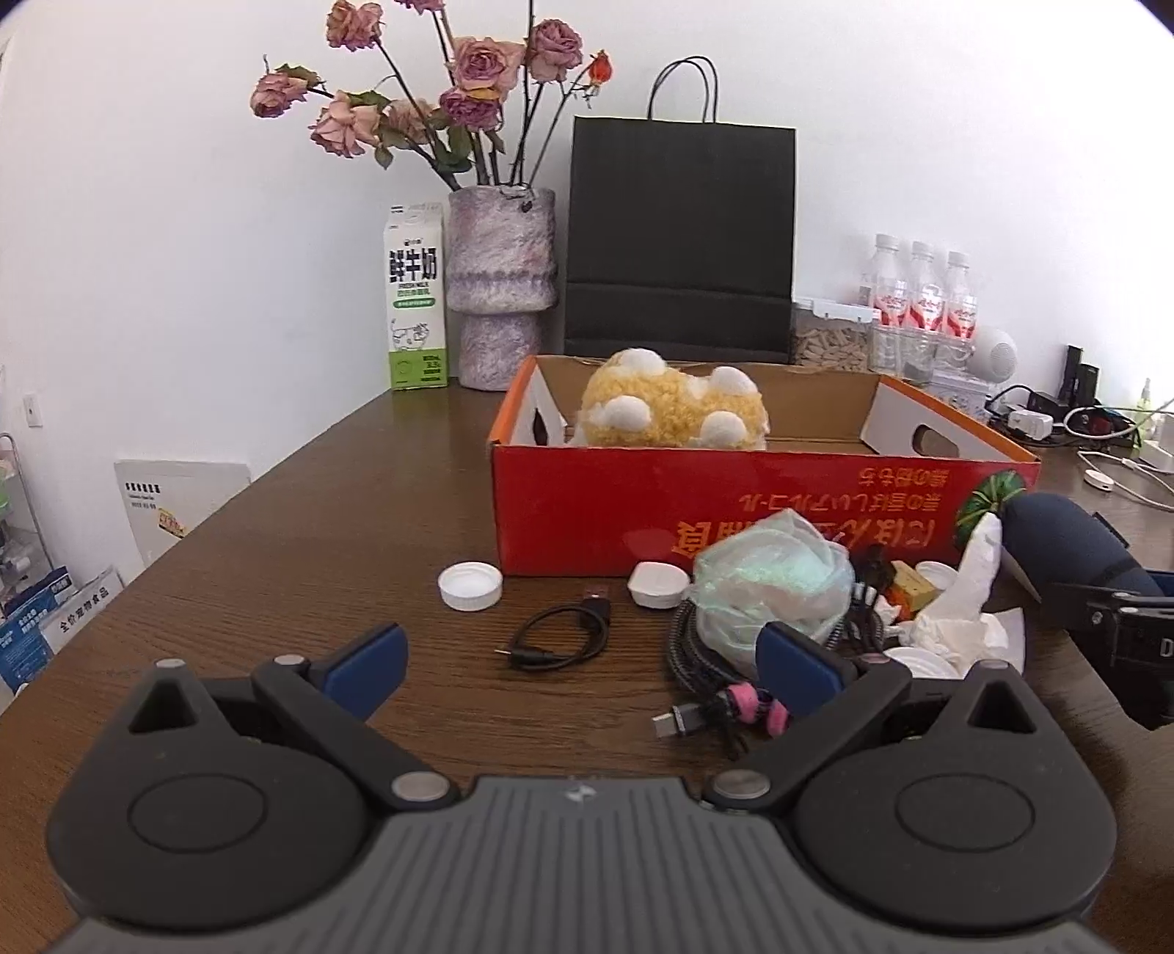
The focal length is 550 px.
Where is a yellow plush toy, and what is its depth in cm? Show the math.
Position in the image: (672, 404)
Edges: (582, 397), (762, 401)
Size in the image = √((762 − 582)² + (401 − 397)²) = 180 px
Real size ≈ 9.7 cm
Distance from the camera = focal length × real size ÷ size in the image = 550 × 9.7 ÷ 180 = 29.6 cm
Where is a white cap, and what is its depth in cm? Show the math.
Position in the image: (470, 585)
Edges: (438, 587), (502, 587)
Size in the image = 502 − 438 = 64 px
Real size ≈ 3.0 cm
Distance from the camera = focal length × real size ÷ size in the image = 550 × 3.0 ÷ 64 = 25.8 cm
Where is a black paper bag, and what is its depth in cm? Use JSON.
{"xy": [683, 243], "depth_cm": 54.6}
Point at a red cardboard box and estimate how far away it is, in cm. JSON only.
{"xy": [734, 507], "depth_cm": 25.5}
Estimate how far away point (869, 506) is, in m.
0.255
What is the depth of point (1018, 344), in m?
0.628
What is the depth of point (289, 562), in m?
0.280
